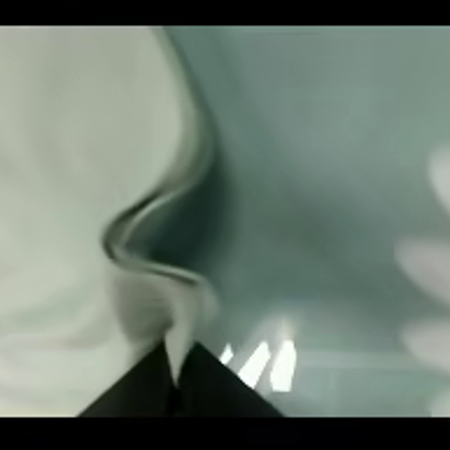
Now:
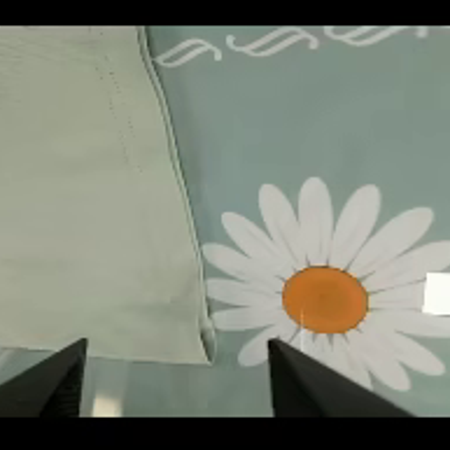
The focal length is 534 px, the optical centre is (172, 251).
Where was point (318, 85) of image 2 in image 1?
out of view
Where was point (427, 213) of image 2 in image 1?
out of view
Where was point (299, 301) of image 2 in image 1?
out of view
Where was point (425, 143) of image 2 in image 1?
out of view
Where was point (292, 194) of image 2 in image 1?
out of view
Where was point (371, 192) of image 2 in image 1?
out of view
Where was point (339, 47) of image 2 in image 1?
out of view
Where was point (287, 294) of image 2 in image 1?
out of view
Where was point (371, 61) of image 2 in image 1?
out of view
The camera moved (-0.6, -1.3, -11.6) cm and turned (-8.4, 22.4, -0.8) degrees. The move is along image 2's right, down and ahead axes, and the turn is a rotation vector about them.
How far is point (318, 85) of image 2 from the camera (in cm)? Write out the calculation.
Same point in image 1: out of view, so can't triangulate
Depth ~ 20.4 cm
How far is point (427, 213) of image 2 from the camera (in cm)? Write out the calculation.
Same point in image 1: out of view, so can't triangulate
Depth ~ 21.8 cm
